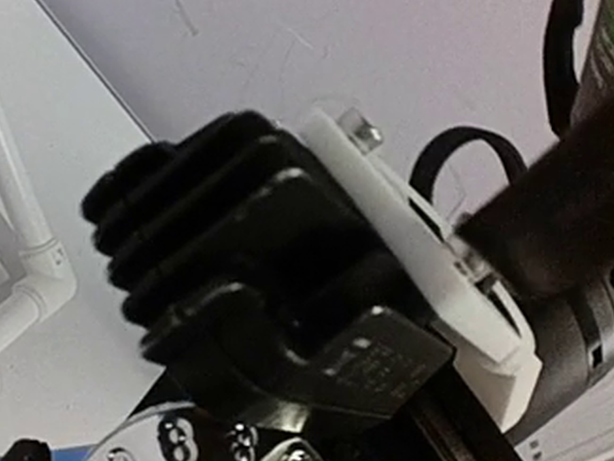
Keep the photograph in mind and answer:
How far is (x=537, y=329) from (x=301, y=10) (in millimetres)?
497

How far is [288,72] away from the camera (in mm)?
610

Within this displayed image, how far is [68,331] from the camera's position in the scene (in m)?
0.47

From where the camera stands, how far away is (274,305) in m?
0.06

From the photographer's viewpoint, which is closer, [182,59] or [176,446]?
[176,446]

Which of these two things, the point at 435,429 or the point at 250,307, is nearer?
the point at 250,307

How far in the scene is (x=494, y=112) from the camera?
576 mm

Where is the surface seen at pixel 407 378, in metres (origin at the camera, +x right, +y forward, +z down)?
(0.014, 0.086, 0.020)

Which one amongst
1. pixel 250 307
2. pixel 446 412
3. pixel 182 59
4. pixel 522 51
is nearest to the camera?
pixel 250 307

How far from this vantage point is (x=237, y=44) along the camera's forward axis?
2.003 ft

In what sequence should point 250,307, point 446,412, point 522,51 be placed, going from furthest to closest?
point 522,51, point 446,412, point 250,307

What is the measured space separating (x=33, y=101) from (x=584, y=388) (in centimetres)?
53.4

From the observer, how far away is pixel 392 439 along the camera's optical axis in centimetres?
13.0

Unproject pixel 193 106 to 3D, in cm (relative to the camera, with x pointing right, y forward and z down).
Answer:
(-11.7, 65.3, -12.9)

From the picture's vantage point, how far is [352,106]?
0.61 meters

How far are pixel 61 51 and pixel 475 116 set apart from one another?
1.375 feet

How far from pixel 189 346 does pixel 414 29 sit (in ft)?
1.79

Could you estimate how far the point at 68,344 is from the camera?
18.18 inches

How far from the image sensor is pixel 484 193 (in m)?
0.61

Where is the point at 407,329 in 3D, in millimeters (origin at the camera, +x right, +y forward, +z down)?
(12, 74, 12)

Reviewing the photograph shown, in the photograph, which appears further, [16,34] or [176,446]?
[16,34]

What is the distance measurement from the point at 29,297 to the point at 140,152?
0.40m
